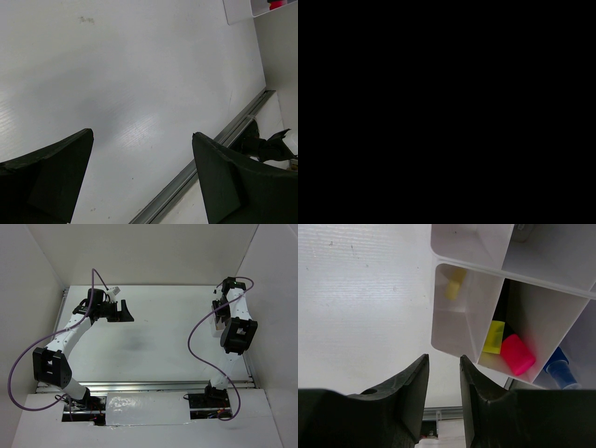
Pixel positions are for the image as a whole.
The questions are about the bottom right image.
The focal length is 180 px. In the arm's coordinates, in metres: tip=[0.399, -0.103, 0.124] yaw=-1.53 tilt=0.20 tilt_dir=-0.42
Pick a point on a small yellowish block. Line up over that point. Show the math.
Small yellowish block: pixel (452, 290)
Where the gripper would land: (439, 297)
Gap right in the picture ~ 0.015 m
Gap up in the picture ~ 0.009 m
Picture right, in the arm's axes = (cos(yaw), sin(yaw)) = (cos(-1.53), sin(-1.53)) = (0.041, -0.999)
Picture up, in the arm's axes = (-sin(yaw), cos(yaw)) = (0.999, 0.041)
Move = gap right * picture right + gap up * picture up = 0.015 * (0.041, -0.999) + 0.009 * (0.999, 0.041) = (0.010, -0.015) m
New position = tip + move = (0.399, -0.103) + (0.010, -0.015) = (0.409, -0.118) m
Distance to move = sqrt(0.010**2 + (-0.015)**2) = 0.018 m
Lined up before moving (within 0.02 m)? 0.018 < 0.02, so yes
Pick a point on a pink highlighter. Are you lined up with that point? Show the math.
Pink highlighter: pixel (517, 354)
Where the gripper would land: (439, 297)
Gap right in the picture ~ 0.068 m
Gap up in the picture ~ -0.015 m
Picture right, in the arm's axes = (cos(yaw), sin(yaw)) = (cos(-1.53), sin(-1.53)) = (0.041, -0.999)
Picture up, in the arm's axes = (-sin(yaw), cos(yaw)) = (0.999, 0.041)
Move = gap right * picture right + gap up * picture up = 0.068 * (0.041, -0.999) + (-0.015) * (0.999, 0.041) = (-0.012, -0.069) m
New position = tip + move = (0.399, -0.103) + (-0.012, -0.069) = (0.387, -0.172) m
Distance to move = sqrt((-0.012)**2 + (-0.069)**2) = 0.070 m
Lined up (within 0.02 m)? 0.070 >= 0.02, so no
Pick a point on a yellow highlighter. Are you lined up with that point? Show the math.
Yellow highlighter: pixel (494, 337)
Where the gripper would land: (439, 297)
Gap right in the picture ~ 0.051 m
Gap up in the picture ~ -0.008 m
Picture right, in the arm's axes = (cos(yaw), sin(yaw)) = (cos(-1.53), sin(-1.53)) = (0.041, -0.999)
Picture up, in the arm's axes = (-sin(yaw), cos(yaw)) = (0.999, 0.041)
Move = gap right * picture right + gap up * picture up = 0.051 * (0.041, -0.999) + (-0.008) * (0.999, 0.041) = (-0.006, -0.051) m
New position = tip + move = (0.399, -0.103) + (-0.006, -0.051) = (0.393, -0.154) m
Distance to move = sqrt((-0.006)**2 + (-0.051)**2) = 0.051 m
Lined up (within 0.02 m)? 0.051 >= 0.02, so no
